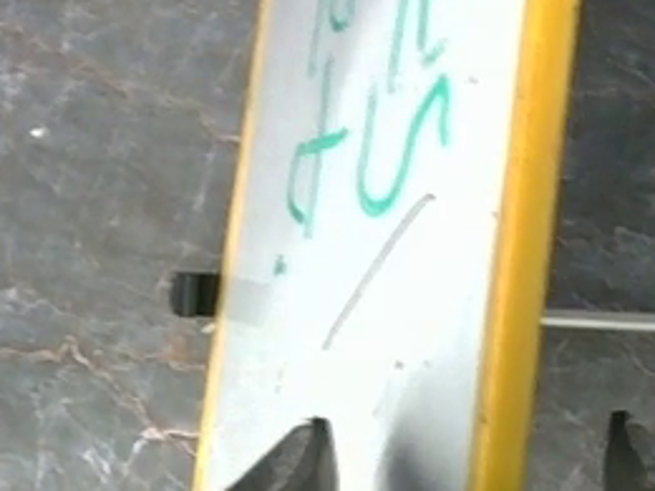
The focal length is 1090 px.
what's the real distance the point at (56, 242) to the point at (421, 253) -> Estimated: 26.7 centimeters.
How much distance lies between the point at (510, 44) and the point at (573, 202), point to point? -> About 17.1 centimeters apart.
Along the camera's viewing axis, how much farther is the point at (56, 242) than the point at (510, 44)? -> 26.5 centimeters farther.
Which is nearer to the camera, would you say: the point at (119, 127) or the point at (573, 202)? -> The point at (573, 202), it seems.
what depth is the point at (205, 13) at -> Depth: 38.1 centimeters.
